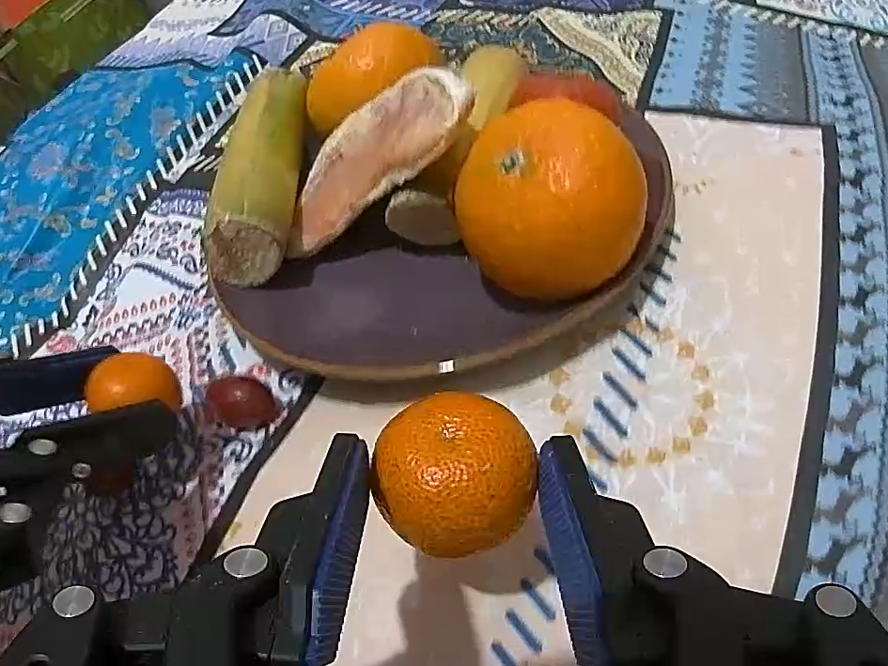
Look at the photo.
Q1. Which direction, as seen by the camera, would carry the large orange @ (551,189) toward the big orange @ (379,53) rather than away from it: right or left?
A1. left

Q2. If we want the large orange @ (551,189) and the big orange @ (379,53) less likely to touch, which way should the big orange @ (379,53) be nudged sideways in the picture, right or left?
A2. left

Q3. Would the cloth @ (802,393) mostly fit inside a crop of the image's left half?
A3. no

